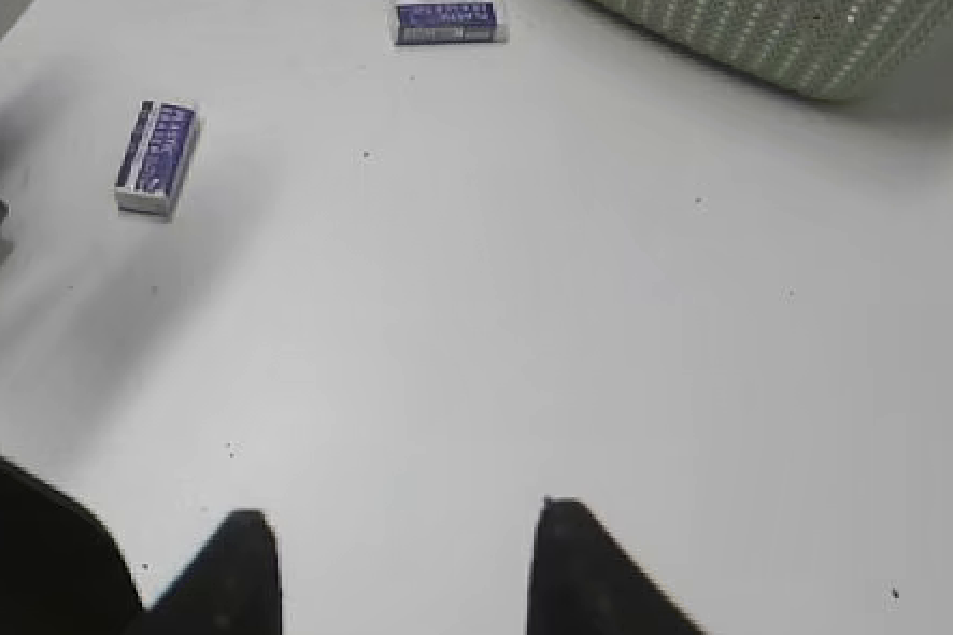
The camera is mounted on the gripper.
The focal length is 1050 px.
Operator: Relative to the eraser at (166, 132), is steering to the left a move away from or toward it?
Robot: toward
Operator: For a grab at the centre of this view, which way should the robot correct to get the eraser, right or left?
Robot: left
